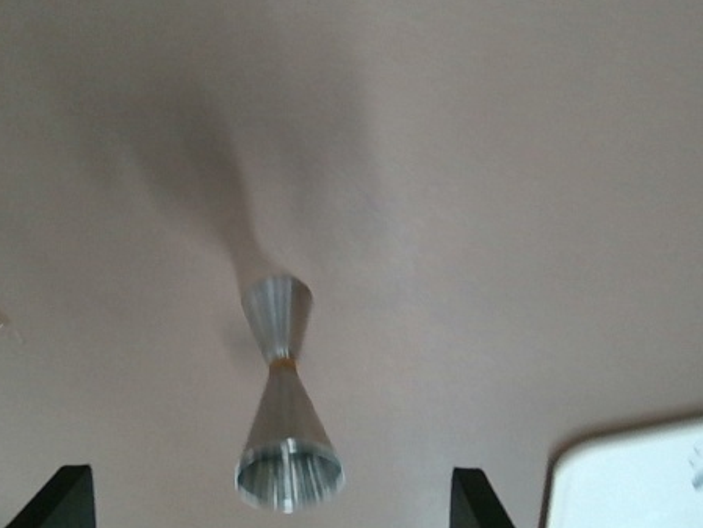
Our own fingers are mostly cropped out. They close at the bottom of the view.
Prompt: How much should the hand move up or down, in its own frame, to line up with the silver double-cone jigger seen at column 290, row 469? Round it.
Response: down 3 centimetres

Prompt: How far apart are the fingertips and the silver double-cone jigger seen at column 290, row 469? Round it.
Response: roughly 10 centimetres

